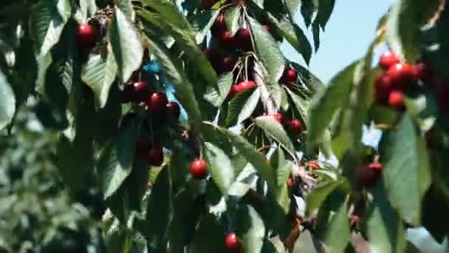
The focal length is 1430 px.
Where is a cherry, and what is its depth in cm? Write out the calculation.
Position in the image: (382, 88)
Edges: (381, 102), (385, 75)
Apparent span = √((385 - 381)² + (102 - 75)²) = 27 px
Actual span ≈ 2.4 cm
Distance = focal length × actual span / apparent span = 1430 × 2.4 / 27 = 127.1 cm
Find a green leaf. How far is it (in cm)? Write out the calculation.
Position in the image: (405, 169)
Edges: (403, 116), (410, 223)
Apparent span = √((410 - 403)² + (223 - 116)²) = 107 px
Actual span ≈ 9.0 cm
Distance = focal length × actual span / apparent span = 1430 × 9.0 / 107 = 120.3 cm
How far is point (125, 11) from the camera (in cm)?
159.9
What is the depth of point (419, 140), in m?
1.191
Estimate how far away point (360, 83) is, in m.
1.215
